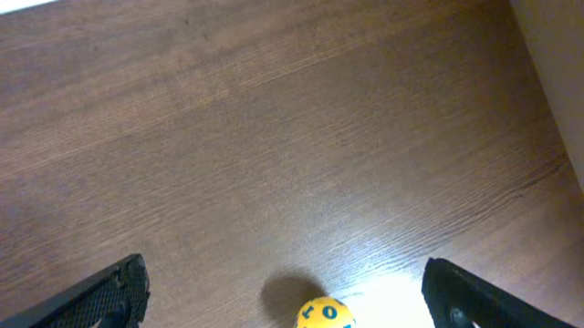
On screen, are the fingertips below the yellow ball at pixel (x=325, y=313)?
No.

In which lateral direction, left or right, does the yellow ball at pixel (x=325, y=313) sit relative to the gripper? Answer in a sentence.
To bring the tool in line with the yellow ball at pixel (x=325, y=313), nudge it right.

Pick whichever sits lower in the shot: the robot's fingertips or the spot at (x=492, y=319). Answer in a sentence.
The spot at (x=492, y=319) is lower in the shot.

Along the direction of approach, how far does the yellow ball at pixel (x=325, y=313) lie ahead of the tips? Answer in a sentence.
The axial distance from the jaws to the yellow ball at pixel (x=325, y=313) is 5.4 inches.

